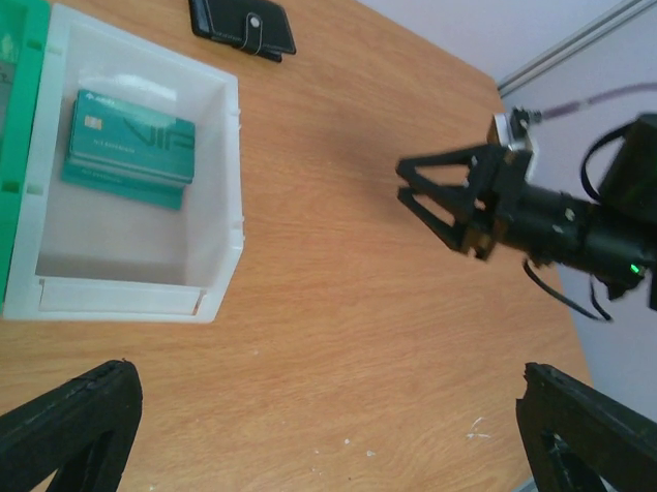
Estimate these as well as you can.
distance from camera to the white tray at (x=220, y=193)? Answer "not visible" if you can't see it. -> roughly 28.1 centimetres
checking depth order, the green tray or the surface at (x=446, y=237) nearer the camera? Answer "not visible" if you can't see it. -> the green tray
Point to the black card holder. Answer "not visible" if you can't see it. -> (x=243, y=25)
